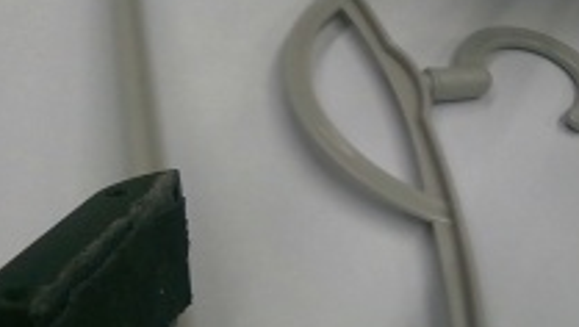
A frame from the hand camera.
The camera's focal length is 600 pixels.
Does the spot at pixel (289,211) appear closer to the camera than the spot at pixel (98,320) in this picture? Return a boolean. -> false
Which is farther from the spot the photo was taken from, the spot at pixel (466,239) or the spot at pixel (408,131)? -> the spot at pixel (408,131)
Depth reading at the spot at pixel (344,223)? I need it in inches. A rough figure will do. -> 8 inches
